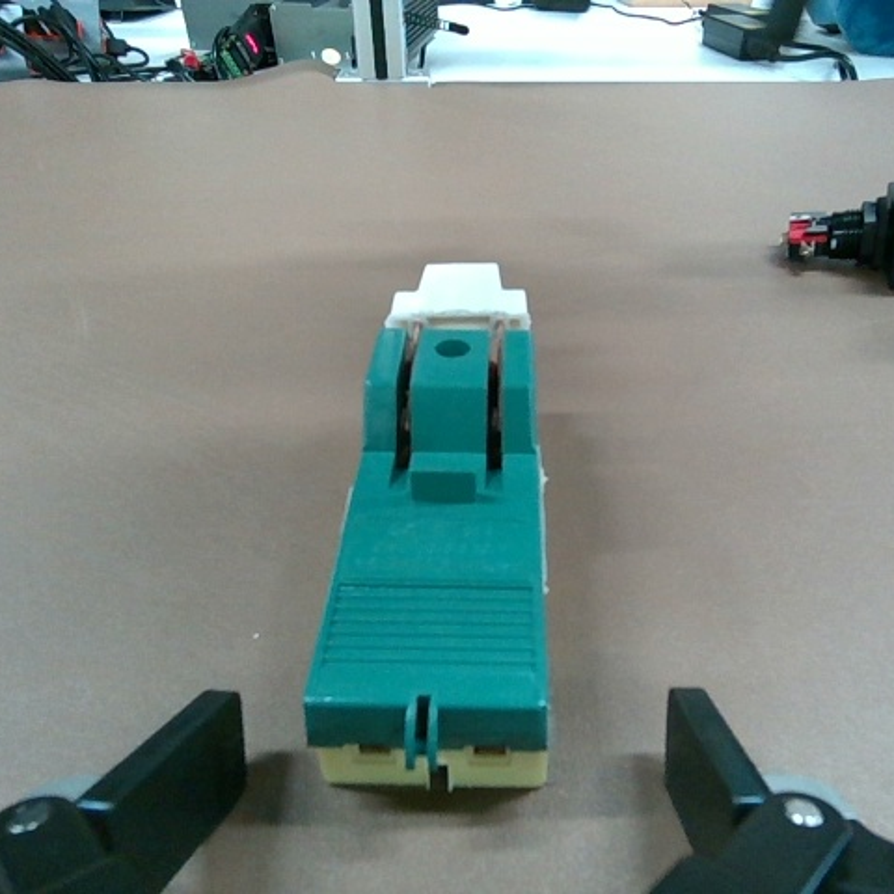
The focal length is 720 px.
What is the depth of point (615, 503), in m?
0.206
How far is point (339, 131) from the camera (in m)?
0.506
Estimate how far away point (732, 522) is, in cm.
20.0
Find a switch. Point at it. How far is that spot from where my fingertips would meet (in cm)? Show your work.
Where the fingertips would meet: pixel (454, 728), depth ≈ 16.4 cm
Switch: pixel (440, 561), depth ≈ 14.6 cm
Ahead = object depth − fingertip depth = 14.6 − 16.4 = -1.8 cm
Right of the fingertips ≈ -0.2 cm
Down from the fingertips ≈ -4.1 cm
Straight-line distance = √(ahead² + right² + down²) = √((-1.8)² + (-0.2)² + (-4.1)²) = 4.5 cm
